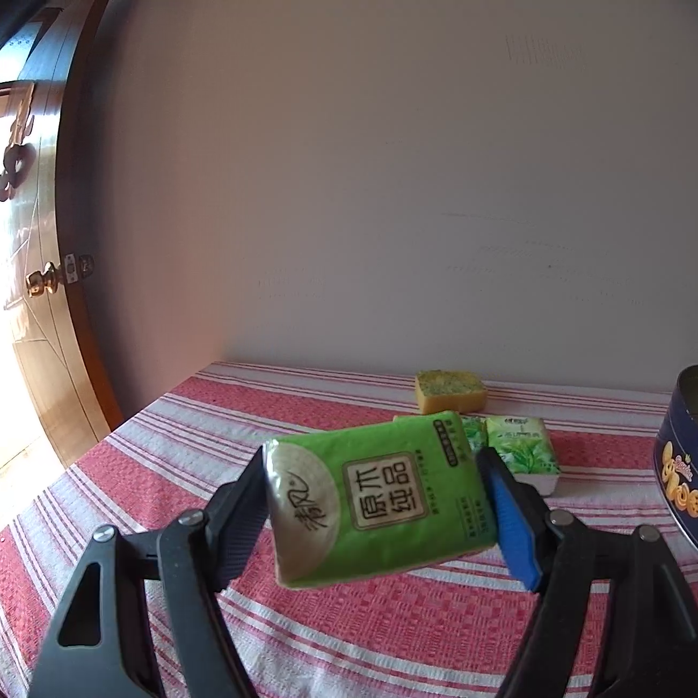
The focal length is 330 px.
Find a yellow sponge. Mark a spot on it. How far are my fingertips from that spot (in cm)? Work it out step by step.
Where the fingertips would meet: pixel (375, 453), depth ~ 13.1 cm
Yellow sponge: pixel (440, 391), depth ~ 30.7 cm
Forward = object depth - fingertip depth = 30.7 - 13.1 = 17.6 cm
Right of the fingertips ~ 6.2 cm
Down from the fingertips ~ -1.2 cm
Total distance = sqrt(forward**2 + right**2 + down**2) = sqrt(17.6**2 + 6.2**2 + (-1.2)**2) = 18.7 cm
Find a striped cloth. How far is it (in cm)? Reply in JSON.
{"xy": [443, 629], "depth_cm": 12.5}
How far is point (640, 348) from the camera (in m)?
0.302
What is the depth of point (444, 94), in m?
0.258
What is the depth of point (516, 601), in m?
0.132
